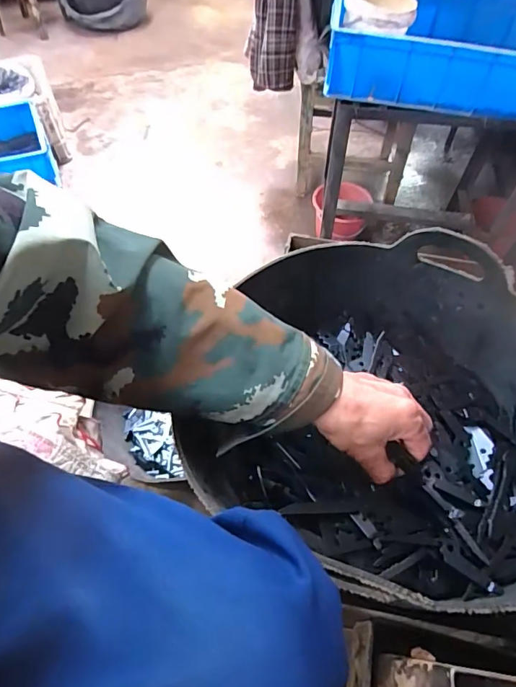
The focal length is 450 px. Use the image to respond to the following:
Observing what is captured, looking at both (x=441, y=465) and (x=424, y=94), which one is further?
(x=424, y=94)

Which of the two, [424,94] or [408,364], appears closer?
[408,364]

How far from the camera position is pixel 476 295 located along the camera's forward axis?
515mm

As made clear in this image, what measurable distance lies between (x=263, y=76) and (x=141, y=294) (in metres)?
1.388

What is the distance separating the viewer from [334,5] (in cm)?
97.5

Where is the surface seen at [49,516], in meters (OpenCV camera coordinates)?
(-0.120, 0.100, 0.264)

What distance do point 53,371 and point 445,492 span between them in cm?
36.4

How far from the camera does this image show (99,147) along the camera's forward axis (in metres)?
2.237

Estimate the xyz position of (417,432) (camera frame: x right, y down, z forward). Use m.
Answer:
(0.138, 0.077, 0.381)

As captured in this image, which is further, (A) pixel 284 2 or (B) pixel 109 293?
(A) pixel 284 2

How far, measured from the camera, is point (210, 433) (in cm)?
46.0

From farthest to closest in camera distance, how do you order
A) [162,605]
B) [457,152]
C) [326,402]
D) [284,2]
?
1. [457,152]
2. [284,2]
3. [326,402]
4. [162,605]

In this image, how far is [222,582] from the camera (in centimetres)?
23.0

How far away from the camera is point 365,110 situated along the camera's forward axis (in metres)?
1.049

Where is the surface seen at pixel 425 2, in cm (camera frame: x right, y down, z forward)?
(41.5, -84.3, 107.3)

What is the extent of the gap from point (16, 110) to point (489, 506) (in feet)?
7.393

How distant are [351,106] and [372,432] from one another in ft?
3.041

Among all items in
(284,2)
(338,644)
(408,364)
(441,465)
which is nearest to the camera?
(338,644)

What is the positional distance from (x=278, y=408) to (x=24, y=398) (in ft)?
1.062

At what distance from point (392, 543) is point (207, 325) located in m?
0.256

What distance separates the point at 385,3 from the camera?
0.977 metres

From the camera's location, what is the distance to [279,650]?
0.207 meters

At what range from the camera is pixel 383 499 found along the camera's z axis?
0.419 meters
